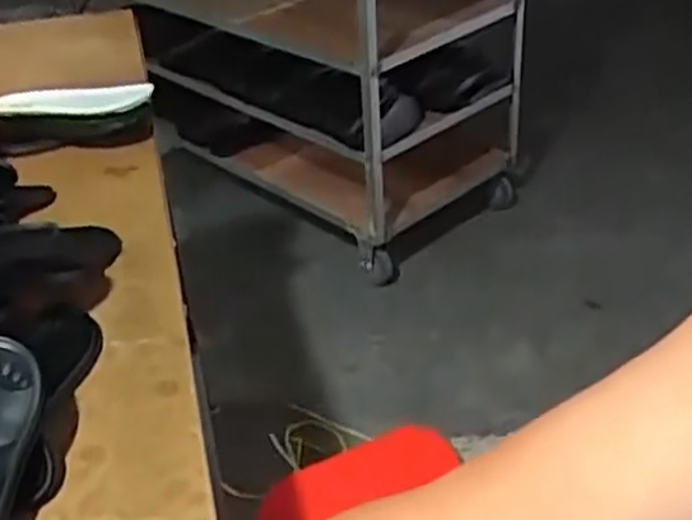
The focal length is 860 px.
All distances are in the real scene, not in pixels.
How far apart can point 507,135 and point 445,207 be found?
26.9cm

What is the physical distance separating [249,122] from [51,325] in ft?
4.366

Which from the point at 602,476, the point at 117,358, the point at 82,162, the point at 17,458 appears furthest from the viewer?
the point at 82,162

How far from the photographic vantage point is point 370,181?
6.672 feet

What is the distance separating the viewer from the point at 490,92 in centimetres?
215.9

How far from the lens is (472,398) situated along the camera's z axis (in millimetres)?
2084

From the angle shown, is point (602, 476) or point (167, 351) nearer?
point (602, 476)

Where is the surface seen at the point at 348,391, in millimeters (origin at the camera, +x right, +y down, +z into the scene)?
(6, 307, 2014)

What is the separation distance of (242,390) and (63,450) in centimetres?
117.4

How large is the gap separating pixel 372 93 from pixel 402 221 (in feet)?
1.296

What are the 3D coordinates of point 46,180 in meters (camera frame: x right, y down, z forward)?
(-0.454, -0.121, 1.293)

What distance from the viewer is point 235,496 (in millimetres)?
1681

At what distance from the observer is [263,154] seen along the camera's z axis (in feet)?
7.795

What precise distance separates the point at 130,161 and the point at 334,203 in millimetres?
978

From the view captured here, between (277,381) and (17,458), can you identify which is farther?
(277,381)

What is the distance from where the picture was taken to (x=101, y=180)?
4.234ft

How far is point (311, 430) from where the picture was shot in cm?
187.0

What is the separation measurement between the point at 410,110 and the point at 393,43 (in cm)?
24.3

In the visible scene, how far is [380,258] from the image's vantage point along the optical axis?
2.150 meters

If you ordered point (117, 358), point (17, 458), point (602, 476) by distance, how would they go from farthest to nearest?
1. point (117, 358)
2. point (17, 458)
3. point (602, 476)

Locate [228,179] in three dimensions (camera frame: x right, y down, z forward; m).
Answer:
(-0.332, -0.229, 2.428)

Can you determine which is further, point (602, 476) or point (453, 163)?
point (453, 163)

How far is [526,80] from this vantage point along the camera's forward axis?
237.3cm
